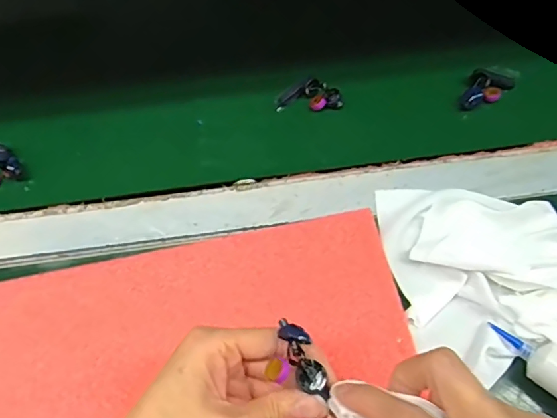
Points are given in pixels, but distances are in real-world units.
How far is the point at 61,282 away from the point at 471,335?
10.45 inches

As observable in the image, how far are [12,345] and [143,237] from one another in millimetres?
103

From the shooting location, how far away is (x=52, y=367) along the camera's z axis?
302 mm

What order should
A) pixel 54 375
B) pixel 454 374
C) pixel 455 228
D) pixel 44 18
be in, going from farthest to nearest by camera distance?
pixel 44 18, pixel 455 228, pixel 54 375, pixel 454 374

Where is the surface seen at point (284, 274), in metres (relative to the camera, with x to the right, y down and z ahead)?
(0.004, 0.042, 0.324)

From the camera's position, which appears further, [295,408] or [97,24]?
[97,24]

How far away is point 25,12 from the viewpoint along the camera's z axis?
1.146 meters

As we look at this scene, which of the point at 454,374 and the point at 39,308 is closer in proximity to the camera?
the point at 454,374

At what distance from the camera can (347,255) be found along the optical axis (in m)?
0.328

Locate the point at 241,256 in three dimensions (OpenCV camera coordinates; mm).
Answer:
(-25, 32, 329)

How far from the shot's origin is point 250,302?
318mm

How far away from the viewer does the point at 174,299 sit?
1.047 ft

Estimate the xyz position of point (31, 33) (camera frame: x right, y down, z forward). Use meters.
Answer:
(-0.585, -0.415, 1.179)

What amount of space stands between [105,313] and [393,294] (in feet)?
0.600

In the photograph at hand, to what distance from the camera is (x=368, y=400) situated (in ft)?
0.723

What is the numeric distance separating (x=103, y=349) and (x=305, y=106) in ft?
0.754

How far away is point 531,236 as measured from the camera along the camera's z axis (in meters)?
0.328

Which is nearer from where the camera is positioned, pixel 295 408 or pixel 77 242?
pixel 295 408

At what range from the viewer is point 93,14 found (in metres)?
1.193

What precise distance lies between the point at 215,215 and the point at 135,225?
0.184 ft

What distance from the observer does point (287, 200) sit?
35.9 centimetres

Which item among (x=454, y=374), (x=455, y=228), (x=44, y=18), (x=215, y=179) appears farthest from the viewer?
(x=44, y=18)

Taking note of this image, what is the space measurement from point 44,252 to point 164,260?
0.087 metres
